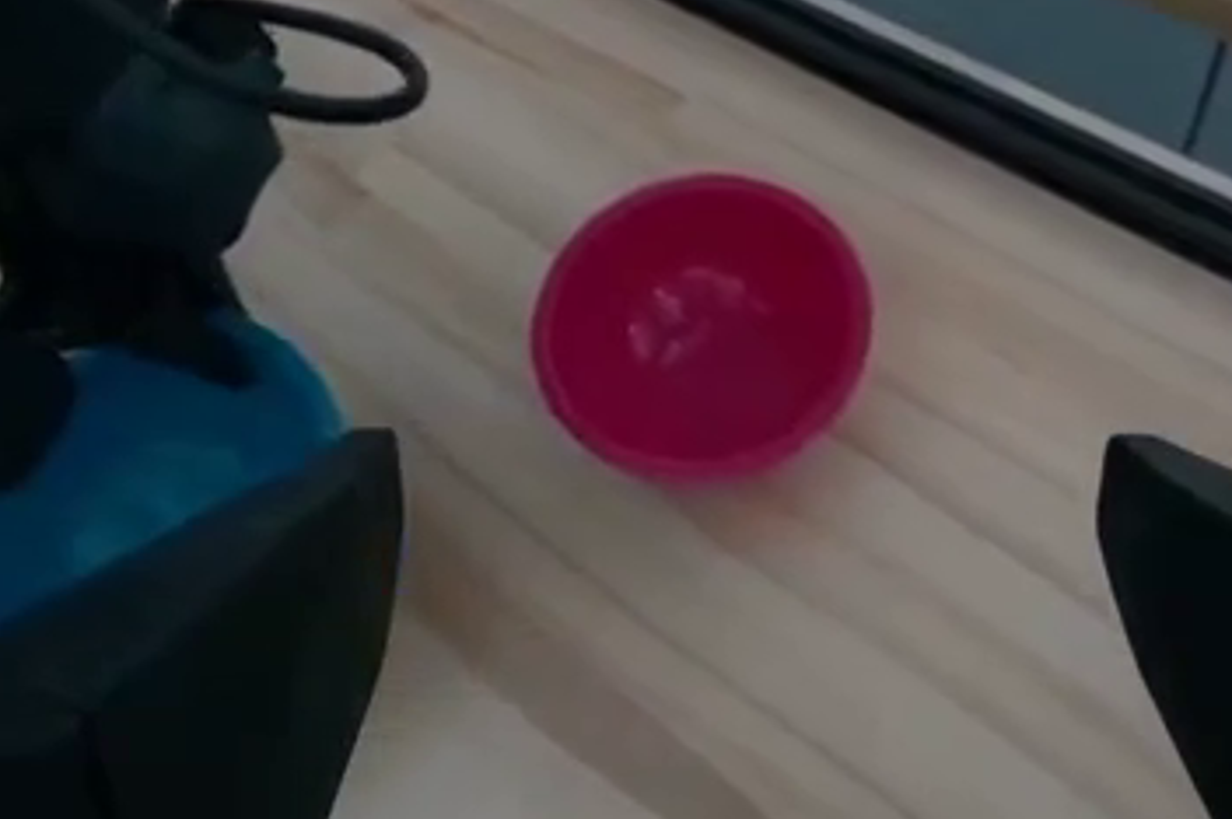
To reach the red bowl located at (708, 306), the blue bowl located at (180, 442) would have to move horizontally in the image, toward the right.
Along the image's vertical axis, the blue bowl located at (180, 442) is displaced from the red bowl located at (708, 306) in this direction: down.
